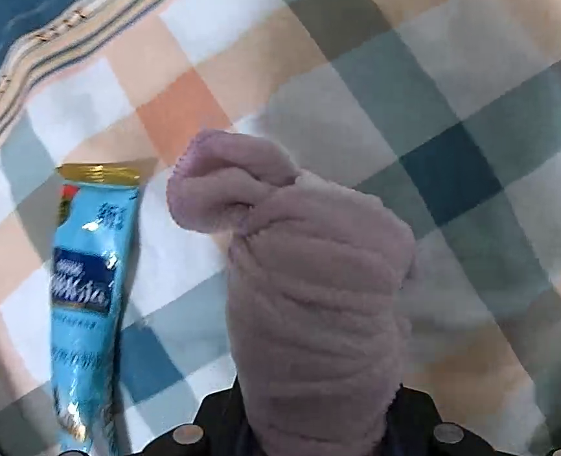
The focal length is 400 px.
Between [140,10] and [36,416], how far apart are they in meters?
0.18

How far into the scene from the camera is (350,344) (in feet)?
0.25

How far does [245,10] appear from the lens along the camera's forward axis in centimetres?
13.3

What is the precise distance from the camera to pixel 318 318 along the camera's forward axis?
77 mm

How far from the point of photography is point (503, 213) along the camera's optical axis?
0.12 m

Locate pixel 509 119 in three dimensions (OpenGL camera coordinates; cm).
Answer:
(7.9, 4.0, -12.0)

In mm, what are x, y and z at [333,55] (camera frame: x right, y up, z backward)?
(17, 60, -129)

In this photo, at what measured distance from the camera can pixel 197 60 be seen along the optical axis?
0.14 m

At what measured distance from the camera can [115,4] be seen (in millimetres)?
141

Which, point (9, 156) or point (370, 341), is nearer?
point (370, 341)

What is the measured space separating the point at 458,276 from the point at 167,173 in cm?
10.7

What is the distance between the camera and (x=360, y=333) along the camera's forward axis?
7.8 cm

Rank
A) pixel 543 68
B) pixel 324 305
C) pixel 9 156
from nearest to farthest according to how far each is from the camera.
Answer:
pixel 324 305
pixel 543 68
pixel 9 156

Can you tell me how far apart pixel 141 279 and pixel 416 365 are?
0.10 m

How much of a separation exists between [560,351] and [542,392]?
0.059 ft

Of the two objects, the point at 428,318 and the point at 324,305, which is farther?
the point at 428,318

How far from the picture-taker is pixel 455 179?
0.410 ft

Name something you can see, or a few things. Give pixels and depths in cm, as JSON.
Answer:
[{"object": "checked blanket", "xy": [504, 104], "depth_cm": 12.0}, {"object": "rolled mauve towel", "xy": [310, 300], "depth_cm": 7.7}, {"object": "light blue snack pouch", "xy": [87, 292], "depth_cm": 13.0}]
